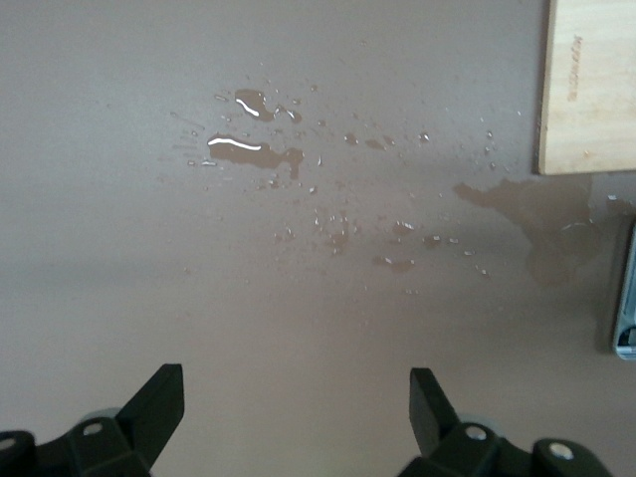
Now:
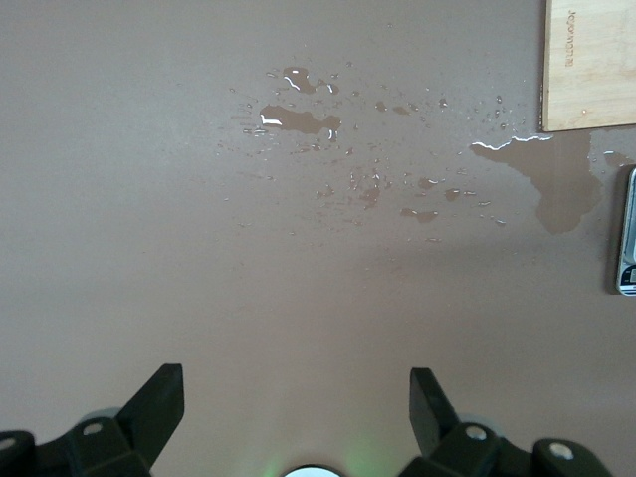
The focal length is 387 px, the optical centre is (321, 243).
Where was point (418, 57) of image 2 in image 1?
[396, 82]
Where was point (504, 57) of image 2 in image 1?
[497, 86]
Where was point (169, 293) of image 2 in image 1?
[104, 344]
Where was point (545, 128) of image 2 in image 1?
[542, 171]
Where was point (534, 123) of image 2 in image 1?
[529, 164]
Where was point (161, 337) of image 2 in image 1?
[96, 392]
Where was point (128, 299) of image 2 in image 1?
[56, 350]
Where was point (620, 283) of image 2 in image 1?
[617, 344]
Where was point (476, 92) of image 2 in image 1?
[463, 125]
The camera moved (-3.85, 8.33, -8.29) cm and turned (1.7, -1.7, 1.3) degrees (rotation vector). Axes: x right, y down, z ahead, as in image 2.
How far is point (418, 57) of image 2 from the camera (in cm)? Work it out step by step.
In image 1: (396, 82)
Lens distortion: small
With the camera's turn undone = (396, 82) rotated by (-1.7, 1.7, -1.3) degrees = (403, 93)
Shift in y = 93 - 57 = 36 px
Pixels from centre = 93 - 243 = -150 px
Depth = (focal length * move down - pixels from centre * move ahead) / shift = (387 * 8.33 - (-150) * (-8.29)) / 36 = (3223.71 - 1243.5) / 36 = 1980.21 / 36 = 55.0 cm
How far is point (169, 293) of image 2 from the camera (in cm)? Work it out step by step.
In image 1: (104, 344)
Lens distortion: small
With the camera's turn undone = (104, 344) rotated by (-1.7, 1.7, -1.3) degrees = (120, 359)
Shift in y = 359 - 293 = 66 px
Pixels from centre = 359 - 243 = 116 px
Depth = (focal length * move down - pixels from centre * move ahead) / shift = (387 * 8.33 - 116 * (-8.29)) / 66 = (3223.71 - (-961.64)) / 66 = 4185.35 / 66 = 63.4 cm
